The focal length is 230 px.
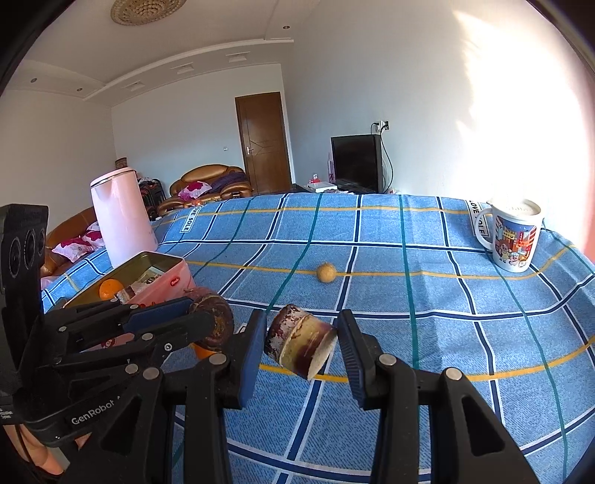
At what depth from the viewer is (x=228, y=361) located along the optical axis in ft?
0.248

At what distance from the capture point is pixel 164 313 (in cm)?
13.5

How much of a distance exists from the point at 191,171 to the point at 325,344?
418.2cm

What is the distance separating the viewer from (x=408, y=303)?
0.734 feet

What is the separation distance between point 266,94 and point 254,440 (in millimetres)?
4760

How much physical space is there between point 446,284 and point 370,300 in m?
0.103

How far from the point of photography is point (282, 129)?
394.7 centimetres

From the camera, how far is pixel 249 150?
3.947m

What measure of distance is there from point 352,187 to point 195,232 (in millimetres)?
1655

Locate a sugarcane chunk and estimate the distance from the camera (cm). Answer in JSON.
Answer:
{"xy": [301, 344], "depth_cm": 10.2}

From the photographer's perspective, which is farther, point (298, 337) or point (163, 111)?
point (163, 111)

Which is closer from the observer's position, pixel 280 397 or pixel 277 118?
pixel 280 397

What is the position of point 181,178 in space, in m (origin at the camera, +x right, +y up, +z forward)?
(-2.043, 1.336, 3.405)

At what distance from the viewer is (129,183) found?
37.8cm

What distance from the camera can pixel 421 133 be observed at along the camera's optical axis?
1114 mm

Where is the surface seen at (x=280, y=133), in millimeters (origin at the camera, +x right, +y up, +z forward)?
(-387, 2392, 3975)

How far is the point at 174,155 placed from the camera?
3462 mm

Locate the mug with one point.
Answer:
[515,238]

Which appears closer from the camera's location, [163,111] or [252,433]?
[252,433]
